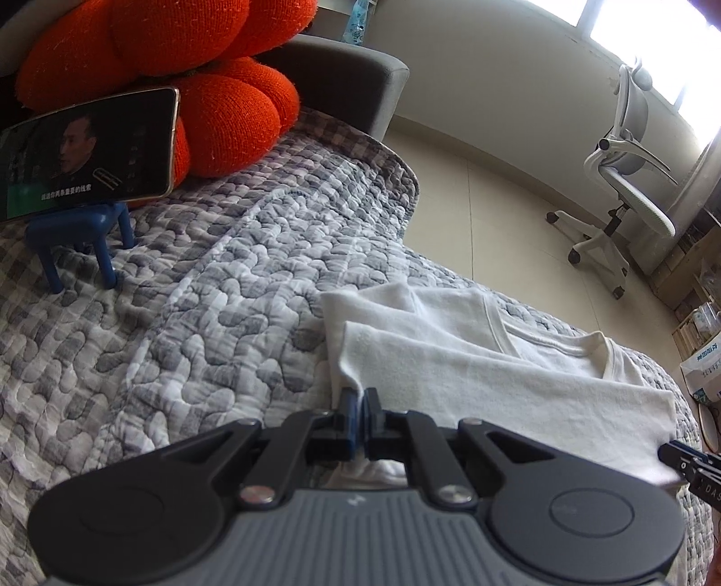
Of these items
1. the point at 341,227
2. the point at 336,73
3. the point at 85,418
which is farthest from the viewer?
the point at 336,73

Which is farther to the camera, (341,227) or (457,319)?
(341,227)

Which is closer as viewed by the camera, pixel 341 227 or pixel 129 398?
pixel 129 398

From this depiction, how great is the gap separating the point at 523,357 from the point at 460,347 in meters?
0.068

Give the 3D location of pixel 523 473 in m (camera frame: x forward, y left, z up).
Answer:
(0.063, -0.038, -0.035)

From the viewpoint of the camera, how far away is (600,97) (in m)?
1.219

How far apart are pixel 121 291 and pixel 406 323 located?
0.194 meters

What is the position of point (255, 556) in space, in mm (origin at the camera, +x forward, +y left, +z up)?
(43, 16, -39)

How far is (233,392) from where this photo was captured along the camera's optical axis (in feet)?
0.538

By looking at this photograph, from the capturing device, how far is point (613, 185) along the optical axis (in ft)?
3.555

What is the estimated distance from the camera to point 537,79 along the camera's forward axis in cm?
131.0

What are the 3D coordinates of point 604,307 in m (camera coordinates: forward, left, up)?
(1.183, -1.093, 0.046)

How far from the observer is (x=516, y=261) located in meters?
1.162

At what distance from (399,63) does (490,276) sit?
0.772 m

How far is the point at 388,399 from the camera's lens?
6.54 inches

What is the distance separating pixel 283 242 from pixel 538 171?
2.021m

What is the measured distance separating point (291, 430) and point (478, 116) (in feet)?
6.671

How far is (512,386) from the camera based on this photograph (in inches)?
7.81

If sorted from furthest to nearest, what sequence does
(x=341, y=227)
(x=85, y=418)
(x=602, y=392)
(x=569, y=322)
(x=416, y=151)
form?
(x=416, y=151) → (x=569, y=322) → (x=341, y=227) → (x=602, y=392) → (x=85, y=418)

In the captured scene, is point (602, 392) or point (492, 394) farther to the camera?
point (602, 392)

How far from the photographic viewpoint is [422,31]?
1303 mm

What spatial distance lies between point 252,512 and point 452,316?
202 millimetres

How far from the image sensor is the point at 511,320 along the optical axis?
0.866ft
